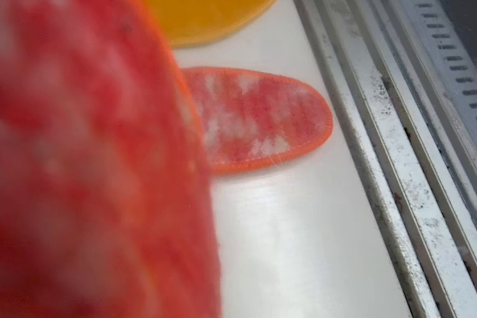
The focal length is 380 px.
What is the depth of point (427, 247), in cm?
23.7
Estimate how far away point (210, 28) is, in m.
0.280
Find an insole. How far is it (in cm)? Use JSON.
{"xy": [266, 117], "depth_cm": 25.2}
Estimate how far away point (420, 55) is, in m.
0.305
